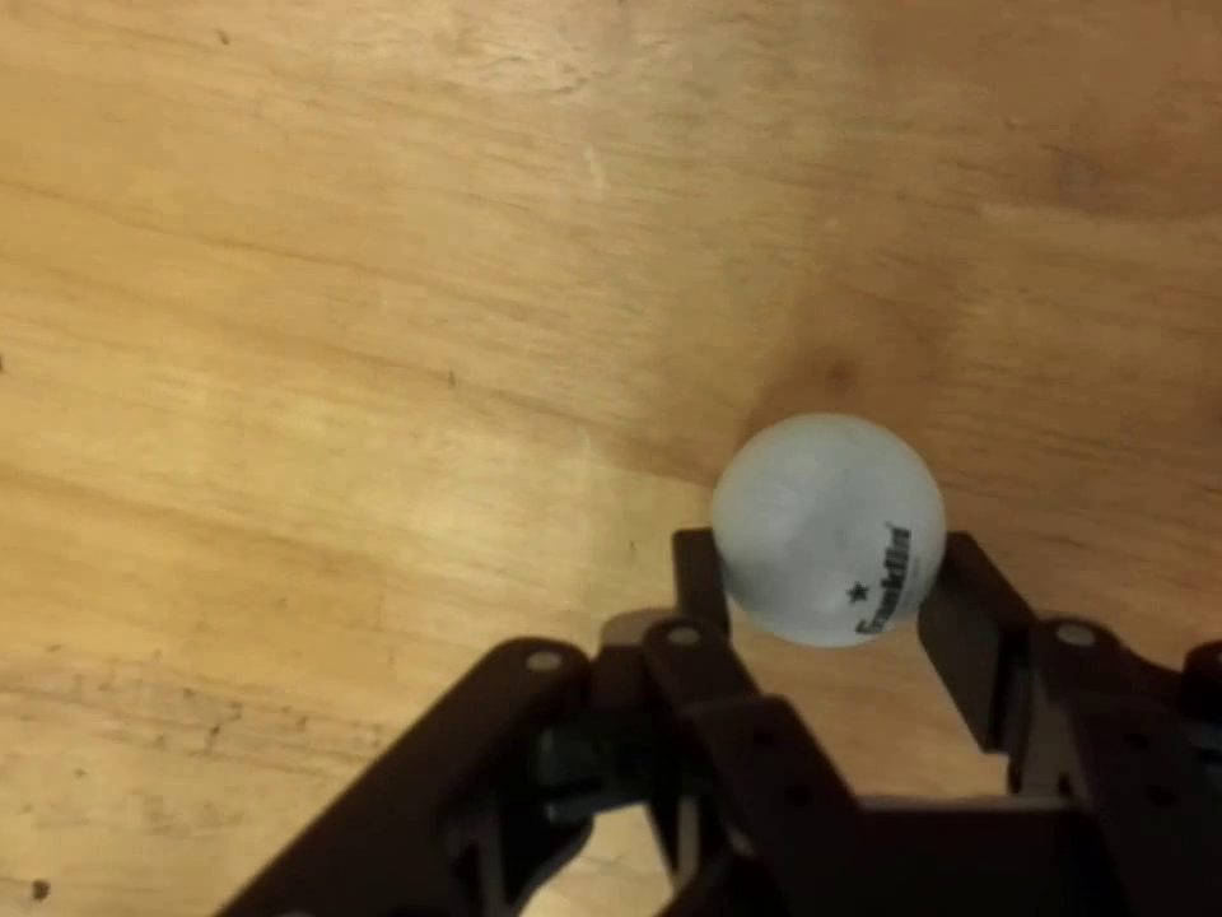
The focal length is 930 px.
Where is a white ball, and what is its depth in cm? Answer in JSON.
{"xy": [816, 510], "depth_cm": 15.7}
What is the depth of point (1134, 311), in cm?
20.4
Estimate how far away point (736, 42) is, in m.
0.198
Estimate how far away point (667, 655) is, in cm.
12.2
